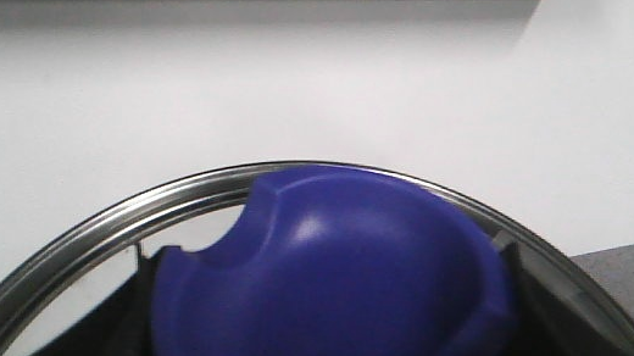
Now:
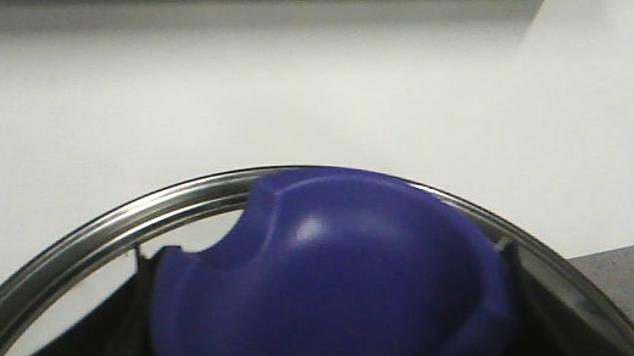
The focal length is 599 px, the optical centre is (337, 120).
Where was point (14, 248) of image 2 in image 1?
[9, 242]
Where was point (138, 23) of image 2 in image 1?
[135, 19]
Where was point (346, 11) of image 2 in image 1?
[343, 9]
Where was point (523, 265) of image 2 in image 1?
on the gripper
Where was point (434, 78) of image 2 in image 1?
[430, 77]
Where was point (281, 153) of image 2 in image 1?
[276, 149]
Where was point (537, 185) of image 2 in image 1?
[532, 184]
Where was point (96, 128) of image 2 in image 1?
[92, 124]
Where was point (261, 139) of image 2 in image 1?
[257, 136]
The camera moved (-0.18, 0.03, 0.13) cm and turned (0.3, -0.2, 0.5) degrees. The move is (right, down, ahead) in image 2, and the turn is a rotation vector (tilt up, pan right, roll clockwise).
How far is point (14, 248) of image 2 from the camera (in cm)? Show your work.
In image 1: (9, 242)
Lens distortion: small
With the camera's turn undone = (9, 242) rotated by (-0.3, 0.2, -0.5) degrees = (12, 248)
Disparity in x = 12 − 14 = -2 px, too small to triangulate
Depth ≈ 39.3 cm
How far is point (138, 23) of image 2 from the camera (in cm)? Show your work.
In image 1: (135, 19)
Lens distortion: small
With the camera's turn undone = (135, 19) rotated by (-0.3, 0.2, -0.5) degrees = (137, 24)
Disparity in x = 137 − 138 = -1 px, too small to triangulate
Depth ≈ 37.0 cm
